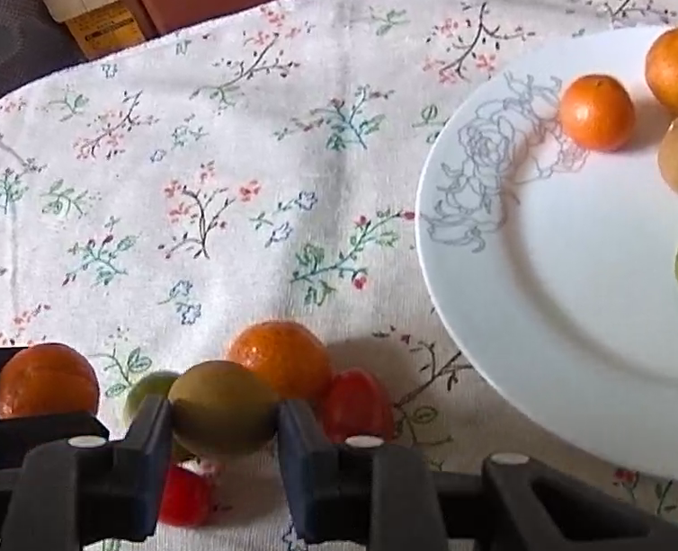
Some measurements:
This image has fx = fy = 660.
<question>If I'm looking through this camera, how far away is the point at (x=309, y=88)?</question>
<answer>327 millimeters</answer>
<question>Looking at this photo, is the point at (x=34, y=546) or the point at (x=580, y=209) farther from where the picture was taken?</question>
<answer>The point at (x=580, y=209)</answer>
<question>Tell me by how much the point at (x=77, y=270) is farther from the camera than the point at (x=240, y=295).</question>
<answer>38 millimeters</answer>
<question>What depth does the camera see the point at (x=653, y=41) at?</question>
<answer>261 millimeters</answer>
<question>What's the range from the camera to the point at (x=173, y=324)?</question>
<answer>255 millimeters</answer>
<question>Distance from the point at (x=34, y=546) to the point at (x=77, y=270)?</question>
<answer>245 millimeters</answer>
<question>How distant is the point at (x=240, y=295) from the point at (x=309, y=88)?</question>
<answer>128 millimeters</answer>
